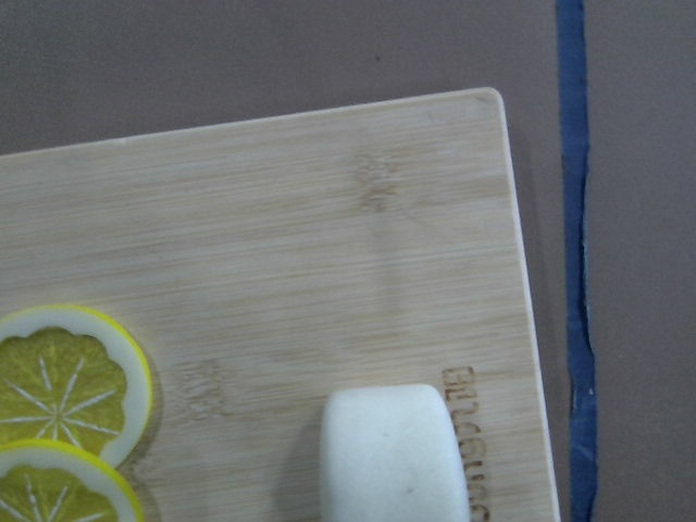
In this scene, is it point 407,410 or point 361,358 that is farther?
point 361,358

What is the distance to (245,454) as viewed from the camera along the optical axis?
0.16 metres

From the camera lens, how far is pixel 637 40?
0.17 metres

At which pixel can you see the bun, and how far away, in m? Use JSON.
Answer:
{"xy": [386, 450], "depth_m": 0.130}

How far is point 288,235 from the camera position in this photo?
159 millimetres

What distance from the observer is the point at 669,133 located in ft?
0.56

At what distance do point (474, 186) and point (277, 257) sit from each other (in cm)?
6.6

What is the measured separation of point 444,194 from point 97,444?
0.13 m

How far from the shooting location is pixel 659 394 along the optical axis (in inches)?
6.79

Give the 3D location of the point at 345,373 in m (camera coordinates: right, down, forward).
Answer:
(-0.001, 0.035, 0.160)

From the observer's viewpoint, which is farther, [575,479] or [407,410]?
[575,479]

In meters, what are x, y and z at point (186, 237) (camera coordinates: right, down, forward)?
(-0.051, -0.008, 0.159)

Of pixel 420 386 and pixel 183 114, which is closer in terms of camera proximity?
pixel 420 386

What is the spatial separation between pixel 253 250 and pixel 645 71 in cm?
14.6

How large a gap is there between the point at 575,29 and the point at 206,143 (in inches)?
5.11

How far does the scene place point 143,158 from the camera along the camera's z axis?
159mm

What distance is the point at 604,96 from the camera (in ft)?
0.56

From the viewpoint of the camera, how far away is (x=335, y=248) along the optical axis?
15.9cm
